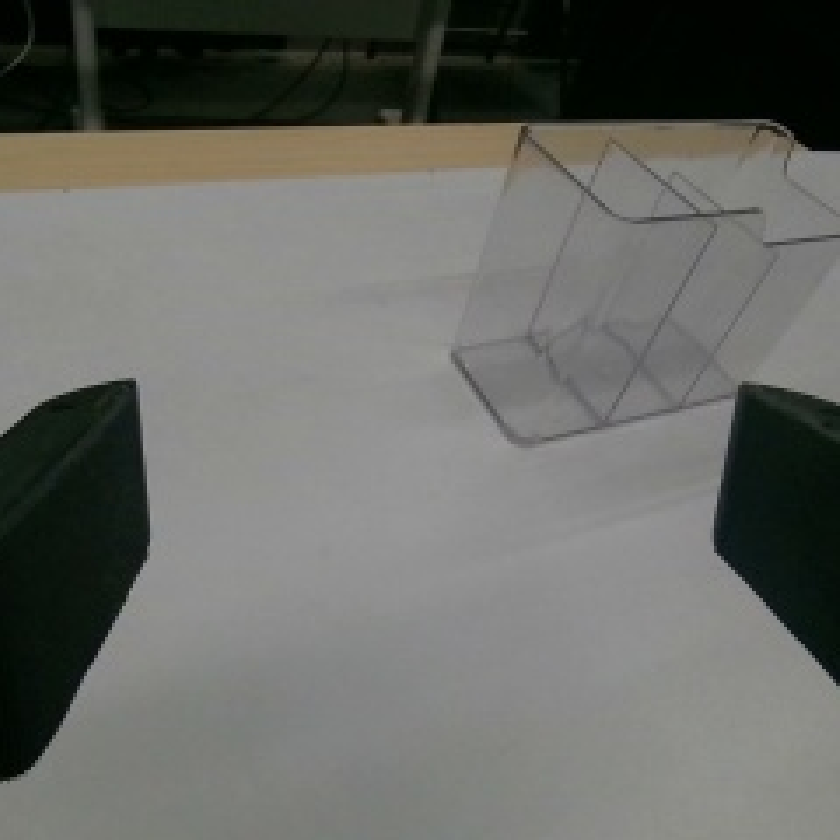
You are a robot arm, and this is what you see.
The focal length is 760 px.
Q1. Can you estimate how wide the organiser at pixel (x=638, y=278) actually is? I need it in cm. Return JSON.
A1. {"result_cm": 13.5}

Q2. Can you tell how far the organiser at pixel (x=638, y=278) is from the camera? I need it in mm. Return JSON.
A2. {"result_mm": 247}

